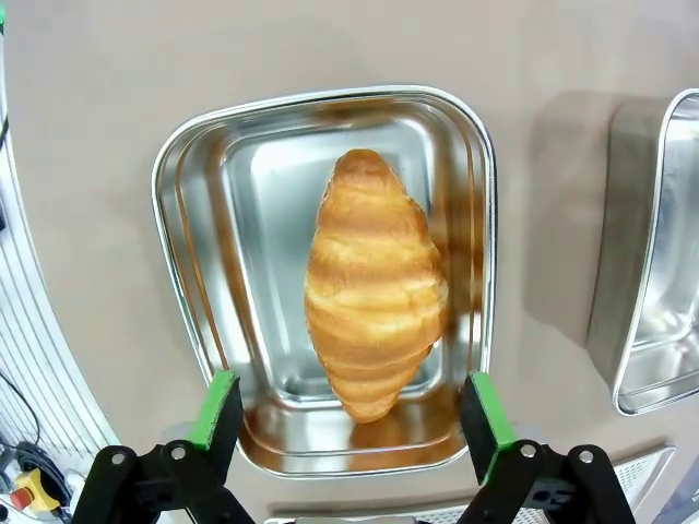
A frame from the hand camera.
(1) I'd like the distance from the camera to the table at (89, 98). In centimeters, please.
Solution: 17.3 cm.
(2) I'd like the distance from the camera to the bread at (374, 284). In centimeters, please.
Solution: 16.4 cm.
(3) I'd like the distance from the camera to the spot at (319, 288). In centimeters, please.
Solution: 17.2 cm.
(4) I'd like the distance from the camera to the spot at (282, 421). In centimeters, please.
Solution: 22.2 cm.
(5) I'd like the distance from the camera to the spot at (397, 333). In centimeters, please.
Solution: 16.9 cm.
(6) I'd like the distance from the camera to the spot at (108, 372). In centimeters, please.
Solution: 24.4 cm.
